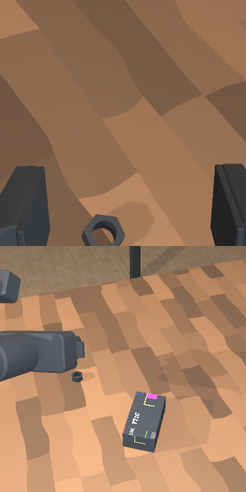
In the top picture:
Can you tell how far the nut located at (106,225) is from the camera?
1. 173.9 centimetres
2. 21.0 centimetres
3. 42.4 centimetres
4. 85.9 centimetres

2

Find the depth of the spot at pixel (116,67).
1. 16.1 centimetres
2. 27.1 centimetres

2

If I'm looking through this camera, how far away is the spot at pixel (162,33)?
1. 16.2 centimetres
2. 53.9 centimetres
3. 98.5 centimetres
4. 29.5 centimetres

4

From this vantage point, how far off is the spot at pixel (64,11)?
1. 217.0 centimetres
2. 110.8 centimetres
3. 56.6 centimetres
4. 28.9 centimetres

4

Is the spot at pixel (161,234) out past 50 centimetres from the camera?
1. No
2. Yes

1

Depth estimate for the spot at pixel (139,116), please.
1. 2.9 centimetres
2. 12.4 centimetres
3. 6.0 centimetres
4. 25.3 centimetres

4

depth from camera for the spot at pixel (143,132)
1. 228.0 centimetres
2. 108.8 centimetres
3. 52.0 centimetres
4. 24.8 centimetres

4

